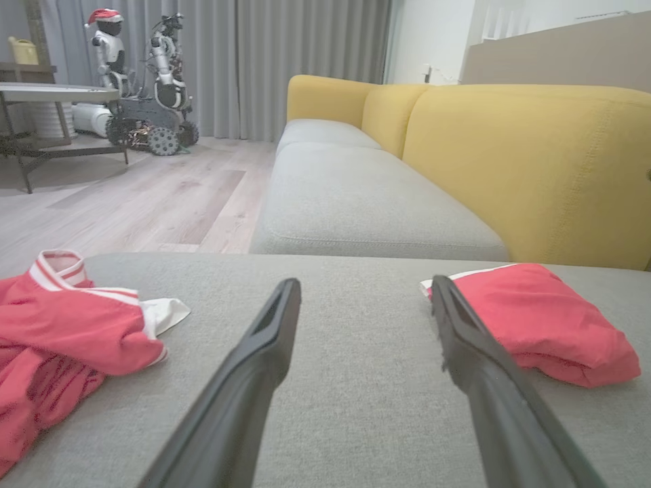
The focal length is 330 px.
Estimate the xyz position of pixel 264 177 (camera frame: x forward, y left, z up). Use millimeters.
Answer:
(2327, 403, 446)

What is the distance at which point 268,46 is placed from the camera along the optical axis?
333.8cm

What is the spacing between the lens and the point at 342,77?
11.402 ft

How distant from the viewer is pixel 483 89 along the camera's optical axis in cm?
103.2

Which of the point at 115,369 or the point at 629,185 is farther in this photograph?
the point at 629,185

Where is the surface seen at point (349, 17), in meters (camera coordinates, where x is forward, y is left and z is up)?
(3.268, -0.237, 2.208)

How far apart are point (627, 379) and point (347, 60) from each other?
12.264 feet

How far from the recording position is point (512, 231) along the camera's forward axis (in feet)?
2.45

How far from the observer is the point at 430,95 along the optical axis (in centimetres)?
139.1

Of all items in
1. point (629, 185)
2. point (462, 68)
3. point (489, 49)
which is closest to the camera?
point (629, 185)

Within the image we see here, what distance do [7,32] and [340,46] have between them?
8.615 feet

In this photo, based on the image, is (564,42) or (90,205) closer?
(564,42)

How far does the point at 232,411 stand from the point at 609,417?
0.33 meters

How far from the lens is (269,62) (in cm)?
338.9

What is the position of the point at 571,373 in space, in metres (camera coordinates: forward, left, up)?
(0.252, -0.208, -0.110)

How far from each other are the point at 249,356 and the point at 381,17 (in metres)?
3.97

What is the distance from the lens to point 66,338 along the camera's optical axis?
0.24 m

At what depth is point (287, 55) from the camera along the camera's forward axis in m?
3.37

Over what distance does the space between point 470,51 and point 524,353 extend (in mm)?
1879

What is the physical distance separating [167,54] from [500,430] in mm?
3045

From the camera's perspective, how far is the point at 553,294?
0.28 metres

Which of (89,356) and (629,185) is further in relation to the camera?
(629,185)

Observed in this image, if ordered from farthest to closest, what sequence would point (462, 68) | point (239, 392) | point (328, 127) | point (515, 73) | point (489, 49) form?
point (328, 127) > point (462, 68) > point (489, 49) > point (515, 73) > point (239, 392)
